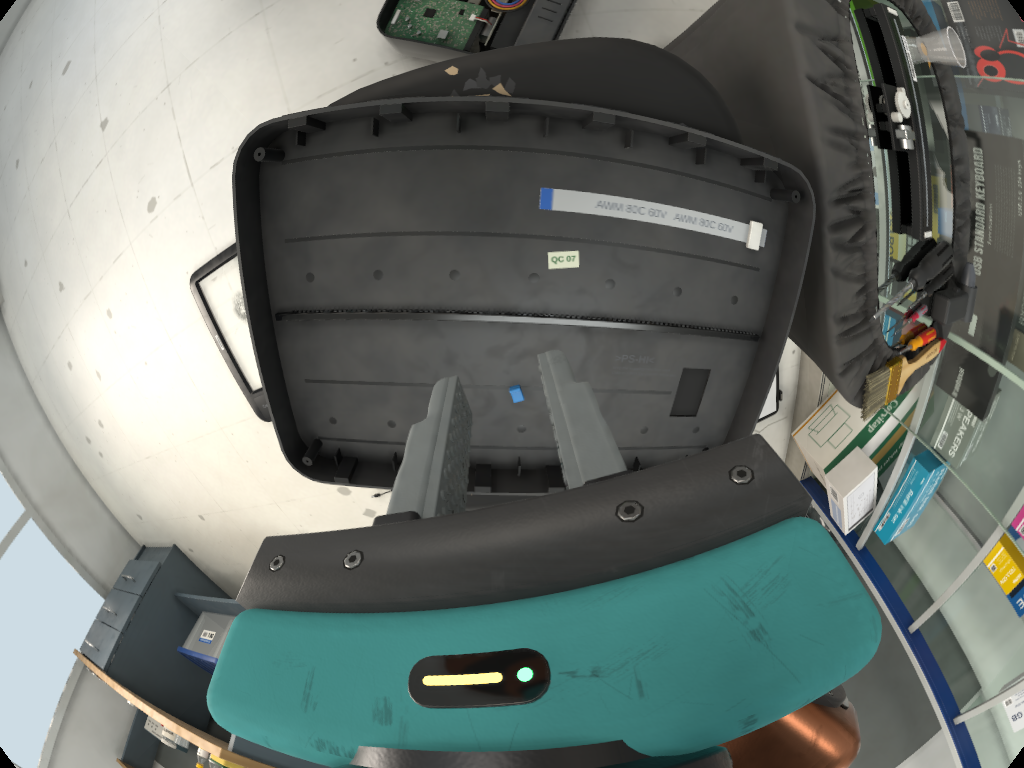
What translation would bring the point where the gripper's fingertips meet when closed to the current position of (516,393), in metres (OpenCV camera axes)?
(0.007, 0.007, 0.150)

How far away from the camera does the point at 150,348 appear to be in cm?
73.0

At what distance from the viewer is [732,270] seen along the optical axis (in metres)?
0.261

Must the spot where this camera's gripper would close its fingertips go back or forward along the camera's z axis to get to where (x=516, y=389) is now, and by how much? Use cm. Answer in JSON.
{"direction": "forward", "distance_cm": 14.5}

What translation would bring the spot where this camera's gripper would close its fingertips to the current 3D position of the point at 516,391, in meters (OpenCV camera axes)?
(0.007, 0.005, 0.146)

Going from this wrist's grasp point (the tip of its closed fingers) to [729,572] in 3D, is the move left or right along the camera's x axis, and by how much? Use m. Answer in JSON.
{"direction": "right", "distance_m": 0.033}

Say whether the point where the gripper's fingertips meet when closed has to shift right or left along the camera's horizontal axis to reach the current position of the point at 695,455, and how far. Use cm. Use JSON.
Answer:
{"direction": "right", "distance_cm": 3.7}

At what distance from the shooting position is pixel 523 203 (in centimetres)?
23.7

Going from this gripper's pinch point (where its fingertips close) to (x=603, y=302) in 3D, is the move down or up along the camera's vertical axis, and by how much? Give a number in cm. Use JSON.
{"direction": "up", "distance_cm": 6.1}

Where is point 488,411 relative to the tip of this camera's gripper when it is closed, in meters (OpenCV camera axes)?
(-0.016, 0.022, 0.162)

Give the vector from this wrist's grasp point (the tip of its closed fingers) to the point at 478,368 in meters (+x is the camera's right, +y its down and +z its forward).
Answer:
(-0.023, -0.013, 0.142)

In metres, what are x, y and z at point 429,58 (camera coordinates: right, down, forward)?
(-0.143, -0.563, 0.472)

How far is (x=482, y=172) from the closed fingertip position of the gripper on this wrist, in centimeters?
16.0

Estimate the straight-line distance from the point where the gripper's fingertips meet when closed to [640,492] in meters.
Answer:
0.098

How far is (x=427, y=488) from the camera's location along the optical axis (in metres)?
0.095

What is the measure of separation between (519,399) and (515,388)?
1.2cm

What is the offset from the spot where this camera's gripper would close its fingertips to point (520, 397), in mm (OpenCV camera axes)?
(10, 10, 152)

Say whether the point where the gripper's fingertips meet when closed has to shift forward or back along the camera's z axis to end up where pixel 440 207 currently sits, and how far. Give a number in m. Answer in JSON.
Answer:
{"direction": "forward", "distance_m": 0.083}
